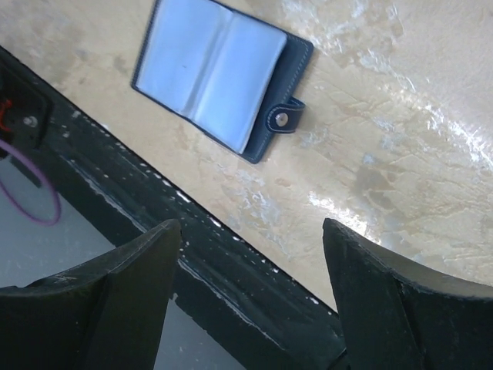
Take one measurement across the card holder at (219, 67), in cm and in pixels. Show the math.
Actual span ≈ 9.7 cm
Edge pixels: (198, 127), (247, 15)
Span in the image = √((247 − 198)² + (127 − 15)²) = 122 px
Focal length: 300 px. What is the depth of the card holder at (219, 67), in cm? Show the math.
Distance from the camera = focal length × actual span ÷ span in the image = 300 × 9.7 ÷ 122 = 23.9 cm
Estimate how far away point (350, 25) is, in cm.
21.6
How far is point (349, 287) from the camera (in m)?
0.110
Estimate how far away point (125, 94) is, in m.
0.313
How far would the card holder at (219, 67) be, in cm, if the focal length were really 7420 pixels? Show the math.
Distance from the camera = focal length × actual span ÷ span in the image = 7420 × 9.7 ÷ 122 = 590.0 cm
